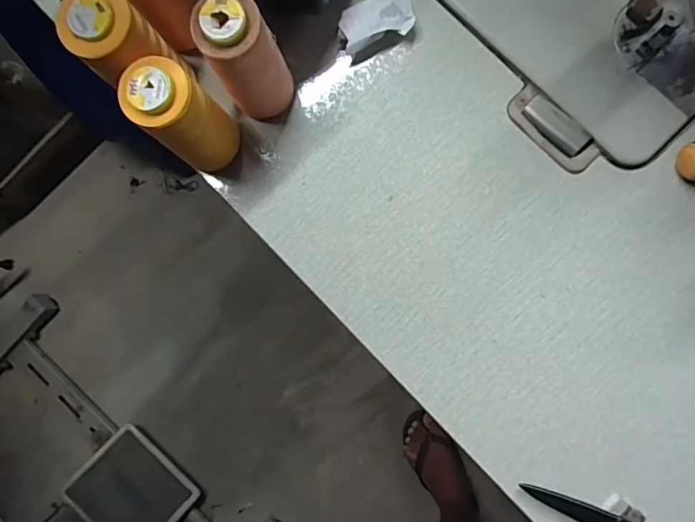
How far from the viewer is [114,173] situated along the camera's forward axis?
1.134 meters

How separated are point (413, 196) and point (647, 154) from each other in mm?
184

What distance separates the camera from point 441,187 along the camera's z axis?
1.282 ft

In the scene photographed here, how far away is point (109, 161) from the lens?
113.3 centimetres

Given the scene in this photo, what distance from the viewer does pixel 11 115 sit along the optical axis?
1021mm

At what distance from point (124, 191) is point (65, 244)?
0.595 feet

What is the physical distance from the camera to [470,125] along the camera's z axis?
39.1 centimetres

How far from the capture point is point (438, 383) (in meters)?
0.382

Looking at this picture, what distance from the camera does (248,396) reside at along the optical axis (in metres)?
1.131

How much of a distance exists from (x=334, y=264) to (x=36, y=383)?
105.2 cm

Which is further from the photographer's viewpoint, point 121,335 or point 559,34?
point 121,335

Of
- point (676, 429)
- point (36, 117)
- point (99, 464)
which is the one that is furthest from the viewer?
point (36, 117)

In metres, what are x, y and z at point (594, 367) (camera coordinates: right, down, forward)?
(0.192, 0.083, 0.375)

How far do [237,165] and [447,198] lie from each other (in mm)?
176

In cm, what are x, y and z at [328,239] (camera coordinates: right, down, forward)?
(-1.6, -1.7, 39.4)

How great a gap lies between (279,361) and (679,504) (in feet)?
2.855

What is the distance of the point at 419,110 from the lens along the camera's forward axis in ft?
1.296

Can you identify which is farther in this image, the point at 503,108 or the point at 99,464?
the point at 99,464

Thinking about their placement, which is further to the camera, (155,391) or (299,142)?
(155,391)

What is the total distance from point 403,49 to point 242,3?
15.2 cm

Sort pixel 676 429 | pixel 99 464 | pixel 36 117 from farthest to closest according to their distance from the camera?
1. pixel 36 117
2. pixel 99 464
3. pixel 676 429

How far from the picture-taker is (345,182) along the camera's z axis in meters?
0.396

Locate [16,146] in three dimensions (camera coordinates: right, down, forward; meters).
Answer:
(-0.720, -0.249, 1.050)
